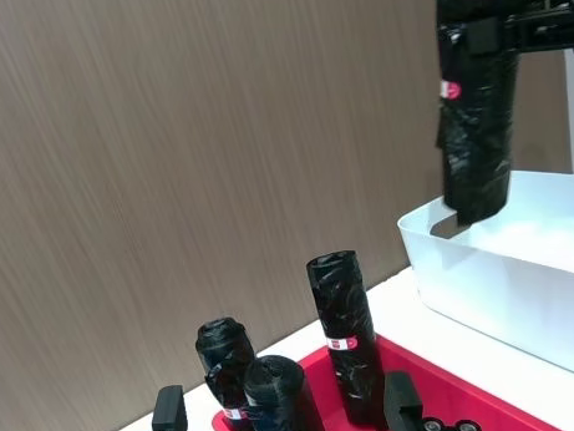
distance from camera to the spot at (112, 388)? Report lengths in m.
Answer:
0.544 m
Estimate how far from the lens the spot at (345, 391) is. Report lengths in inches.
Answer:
17.4 in
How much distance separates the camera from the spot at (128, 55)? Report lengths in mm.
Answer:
506 mm
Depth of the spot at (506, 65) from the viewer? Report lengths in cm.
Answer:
31.3 cm
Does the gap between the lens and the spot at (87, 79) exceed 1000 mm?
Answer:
nope
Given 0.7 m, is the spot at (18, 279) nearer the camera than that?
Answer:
yep
